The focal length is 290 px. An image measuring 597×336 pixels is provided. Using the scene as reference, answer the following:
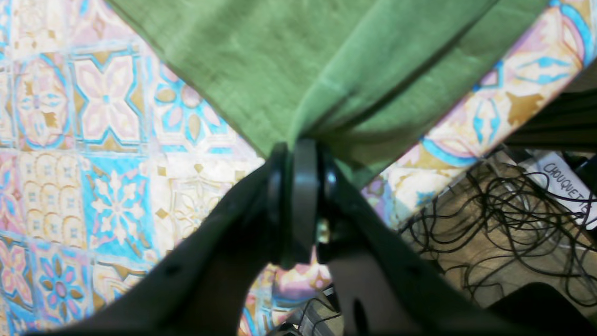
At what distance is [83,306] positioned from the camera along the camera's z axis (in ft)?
0.884

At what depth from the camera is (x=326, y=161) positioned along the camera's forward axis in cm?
10.2

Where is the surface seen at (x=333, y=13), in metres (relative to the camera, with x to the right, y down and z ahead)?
(0.019, -0.085, 0.160)

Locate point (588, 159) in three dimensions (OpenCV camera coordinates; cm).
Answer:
(66.2, -1.8, 63.9)

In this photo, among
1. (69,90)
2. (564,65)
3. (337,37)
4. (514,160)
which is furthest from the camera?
(514,160)

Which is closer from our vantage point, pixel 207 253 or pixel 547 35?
pixel 207 253

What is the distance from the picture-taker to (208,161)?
0.664ft

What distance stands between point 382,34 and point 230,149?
11.6 centimetres

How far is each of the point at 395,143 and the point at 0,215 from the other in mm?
428

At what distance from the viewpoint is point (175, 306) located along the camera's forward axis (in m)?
0.052

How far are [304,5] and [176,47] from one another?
98 millimetres

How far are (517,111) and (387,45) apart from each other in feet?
0.228

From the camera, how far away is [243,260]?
8.4cm

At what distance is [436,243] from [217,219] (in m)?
0.860

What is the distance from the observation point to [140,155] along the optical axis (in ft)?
0.740

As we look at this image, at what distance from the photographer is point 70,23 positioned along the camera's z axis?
24.3cm

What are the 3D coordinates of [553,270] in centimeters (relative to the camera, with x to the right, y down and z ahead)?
(63.4, 25.5, 68.9)

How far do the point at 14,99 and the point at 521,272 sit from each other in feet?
3.346

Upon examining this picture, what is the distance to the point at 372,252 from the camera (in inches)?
2.66

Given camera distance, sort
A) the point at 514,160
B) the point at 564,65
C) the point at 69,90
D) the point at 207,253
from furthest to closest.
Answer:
1. the point at 514,160
2. the point at 69,90
3. the point at 564,65
4. the point at 207,253

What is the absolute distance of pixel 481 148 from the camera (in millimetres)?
141

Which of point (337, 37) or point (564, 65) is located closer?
point (564, 65)

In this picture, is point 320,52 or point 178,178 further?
point 178,178
